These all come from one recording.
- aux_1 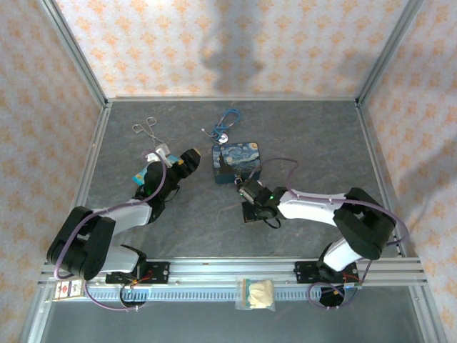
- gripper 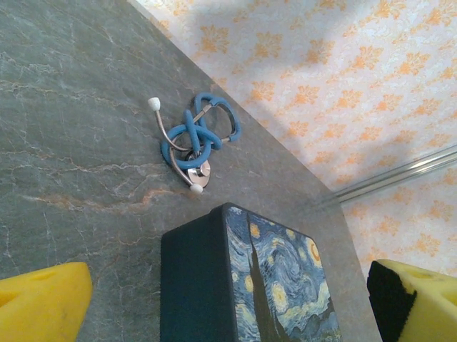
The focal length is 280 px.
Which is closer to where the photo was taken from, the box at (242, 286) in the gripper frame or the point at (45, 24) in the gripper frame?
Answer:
box at (242, 286) in the gripper frame
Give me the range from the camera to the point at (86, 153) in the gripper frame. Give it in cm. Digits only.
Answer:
22.7
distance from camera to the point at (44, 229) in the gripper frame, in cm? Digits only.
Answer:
18.0
